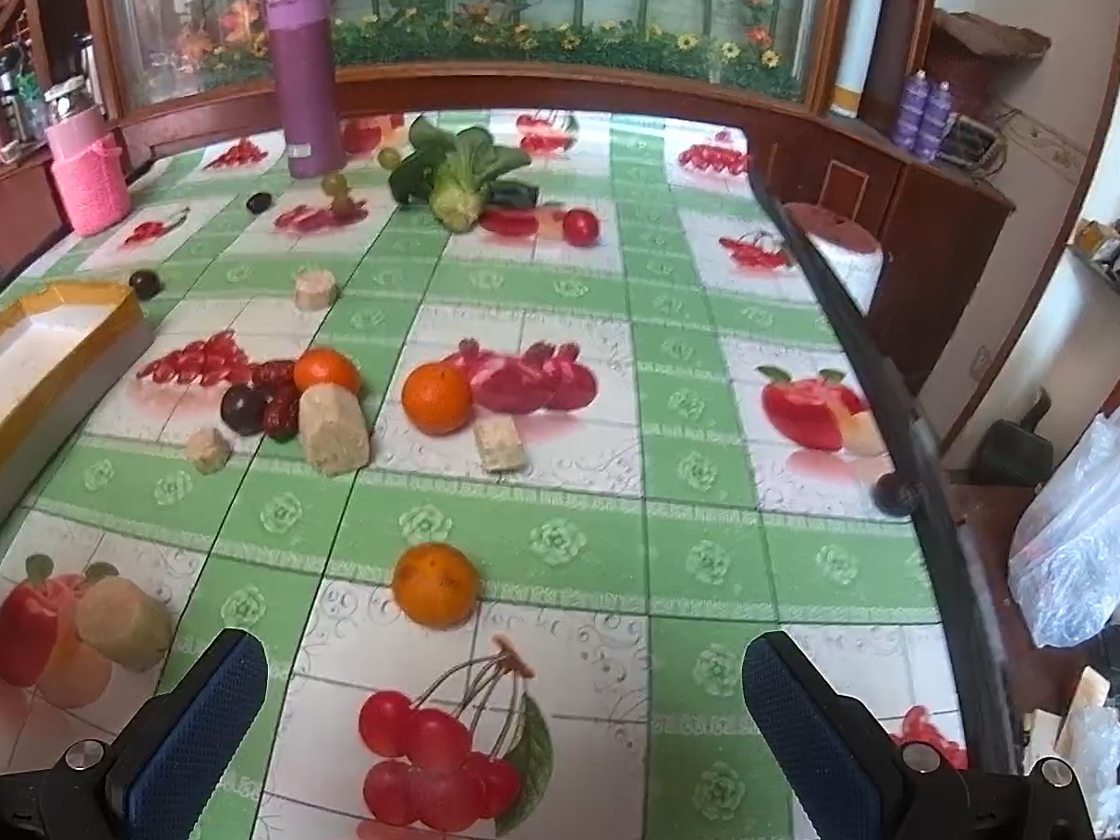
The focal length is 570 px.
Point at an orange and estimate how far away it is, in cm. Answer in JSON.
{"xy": [436, 584], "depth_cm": 20.0}
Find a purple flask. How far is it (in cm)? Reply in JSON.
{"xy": [298, 8], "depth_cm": 38.0}
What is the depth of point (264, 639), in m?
0.207
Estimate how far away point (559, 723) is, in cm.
19.0
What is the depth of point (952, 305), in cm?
116.9
